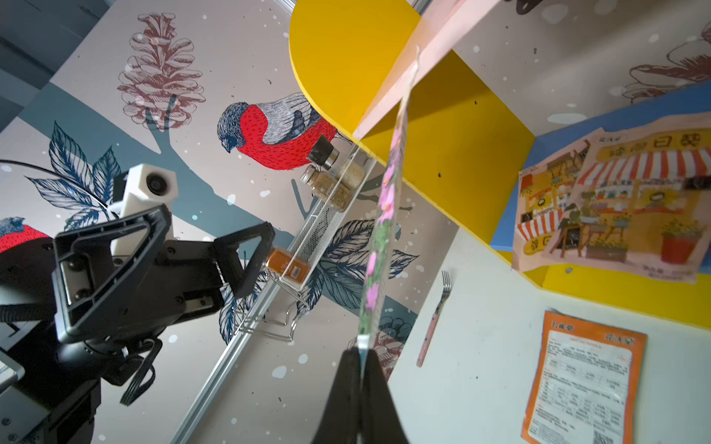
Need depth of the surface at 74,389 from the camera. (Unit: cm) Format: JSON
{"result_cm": 21.8}

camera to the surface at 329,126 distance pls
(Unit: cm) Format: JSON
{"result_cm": 66.5}

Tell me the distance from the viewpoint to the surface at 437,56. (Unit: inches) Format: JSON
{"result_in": 6.4}

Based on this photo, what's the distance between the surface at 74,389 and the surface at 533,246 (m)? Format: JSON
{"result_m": 0.495}

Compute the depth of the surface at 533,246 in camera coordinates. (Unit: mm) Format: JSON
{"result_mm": 319}

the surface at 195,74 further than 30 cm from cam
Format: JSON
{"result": true}

